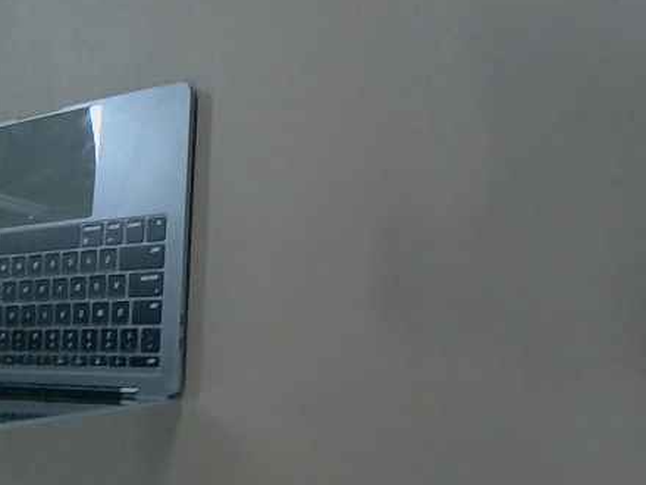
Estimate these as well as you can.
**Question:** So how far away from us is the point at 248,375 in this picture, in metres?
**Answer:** Approximately 0.416 metres.

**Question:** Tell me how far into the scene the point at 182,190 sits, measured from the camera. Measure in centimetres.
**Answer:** Approximately 45.6 centimetres.

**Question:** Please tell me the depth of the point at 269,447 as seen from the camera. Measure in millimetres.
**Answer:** Approximately 400 millimetres.

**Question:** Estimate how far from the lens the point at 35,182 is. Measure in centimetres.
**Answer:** Approximately 53.7 centimetres.

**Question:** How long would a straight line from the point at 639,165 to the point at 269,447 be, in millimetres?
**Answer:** Approximately 256 millimetres.

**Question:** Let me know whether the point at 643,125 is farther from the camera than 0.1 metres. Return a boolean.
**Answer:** True

